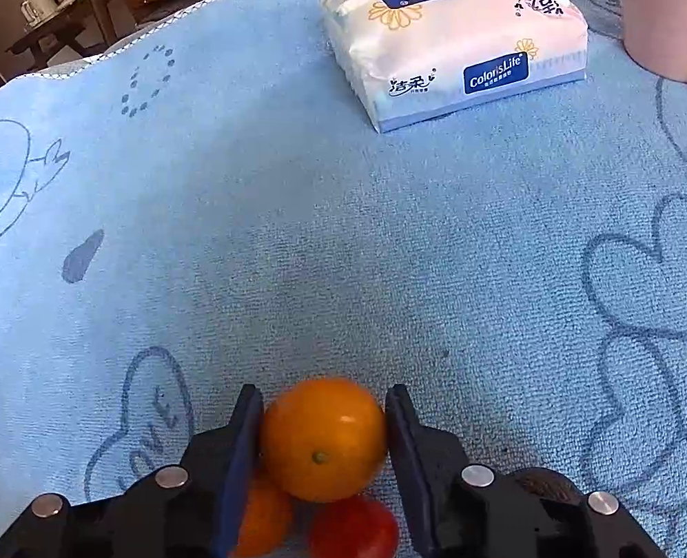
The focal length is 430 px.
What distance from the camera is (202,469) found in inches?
3.15

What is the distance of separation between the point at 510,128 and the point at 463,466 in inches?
6.12

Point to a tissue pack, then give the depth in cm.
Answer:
[453,47], 16.6 cm

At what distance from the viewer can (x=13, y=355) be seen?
0.19 metres

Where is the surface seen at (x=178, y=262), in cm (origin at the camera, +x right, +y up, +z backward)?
(-7.7, 0.8, -18.7)

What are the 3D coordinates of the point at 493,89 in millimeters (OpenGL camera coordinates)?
(73, 92, -183)

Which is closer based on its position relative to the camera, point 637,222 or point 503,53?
point 637,222

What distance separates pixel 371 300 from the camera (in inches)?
6.10

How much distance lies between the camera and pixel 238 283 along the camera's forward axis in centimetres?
17.3

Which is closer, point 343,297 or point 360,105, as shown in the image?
point 343,297

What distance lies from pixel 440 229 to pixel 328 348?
2.49 inches

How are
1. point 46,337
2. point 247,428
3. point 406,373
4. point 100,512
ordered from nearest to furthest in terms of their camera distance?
point 100,512 → point 247,428 → point 406,373 → point 46,337

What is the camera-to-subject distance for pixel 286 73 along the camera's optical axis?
0.794 feet

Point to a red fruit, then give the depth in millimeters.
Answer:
(353, 538), 101 millimeters

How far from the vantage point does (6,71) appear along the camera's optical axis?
2930 millimetres

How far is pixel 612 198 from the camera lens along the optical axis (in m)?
0.15

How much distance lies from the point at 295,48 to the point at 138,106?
12.9 centimetres

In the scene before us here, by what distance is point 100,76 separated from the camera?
0.31 m

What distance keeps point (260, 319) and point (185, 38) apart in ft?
0.87
